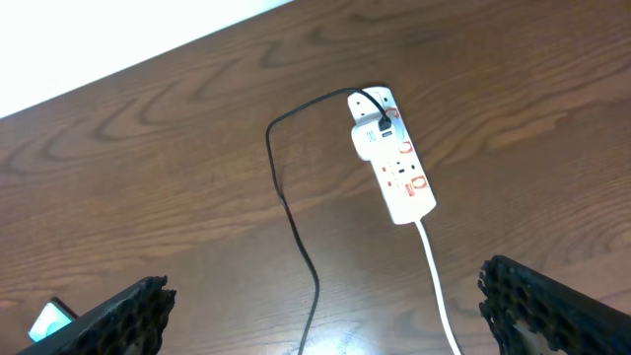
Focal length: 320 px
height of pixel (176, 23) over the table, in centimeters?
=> ~5.2 cm
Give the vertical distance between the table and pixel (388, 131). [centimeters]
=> ~6.1 cm
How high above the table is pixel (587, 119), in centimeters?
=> ~0.0 cm
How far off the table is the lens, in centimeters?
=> ~49.2 cm
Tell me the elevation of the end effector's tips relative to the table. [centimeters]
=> ~39.4 cm
